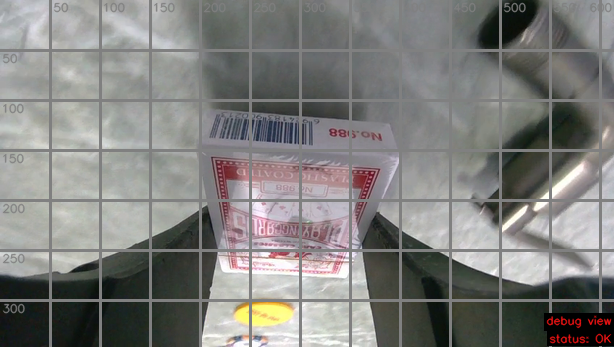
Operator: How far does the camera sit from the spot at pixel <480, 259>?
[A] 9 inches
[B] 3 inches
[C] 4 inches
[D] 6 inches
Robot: A
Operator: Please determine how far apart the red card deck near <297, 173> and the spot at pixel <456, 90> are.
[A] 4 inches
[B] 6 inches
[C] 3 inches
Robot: C
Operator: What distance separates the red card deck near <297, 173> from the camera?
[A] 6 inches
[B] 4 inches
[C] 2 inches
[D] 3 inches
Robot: B
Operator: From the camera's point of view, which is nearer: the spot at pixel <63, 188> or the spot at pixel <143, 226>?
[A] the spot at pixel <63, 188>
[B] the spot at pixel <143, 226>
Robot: A
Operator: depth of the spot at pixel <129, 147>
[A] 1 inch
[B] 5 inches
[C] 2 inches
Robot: B
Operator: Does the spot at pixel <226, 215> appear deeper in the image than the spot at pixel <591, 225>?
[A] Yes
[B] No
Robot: B
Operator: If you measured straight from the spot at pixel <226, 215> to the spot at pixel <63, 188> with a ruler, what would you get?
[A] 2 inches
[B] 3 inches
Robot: B
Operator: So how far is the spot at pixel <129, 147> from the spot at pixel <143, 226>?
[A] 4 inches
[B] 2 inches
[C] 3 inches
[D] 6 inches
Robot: B
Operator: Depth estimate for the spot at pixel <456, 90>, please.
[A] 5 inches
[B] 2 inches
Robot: A
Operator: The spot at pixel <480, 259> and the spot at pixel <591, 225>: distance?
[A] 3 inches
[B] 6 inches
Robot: A
